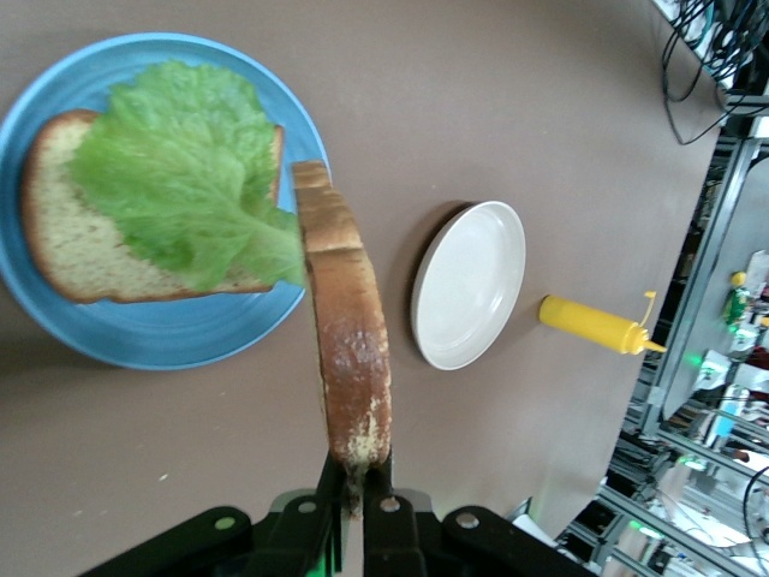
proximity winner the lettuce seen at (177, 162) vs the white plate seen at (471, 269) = lettuce
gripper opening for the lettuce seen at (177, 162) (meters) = 0.110
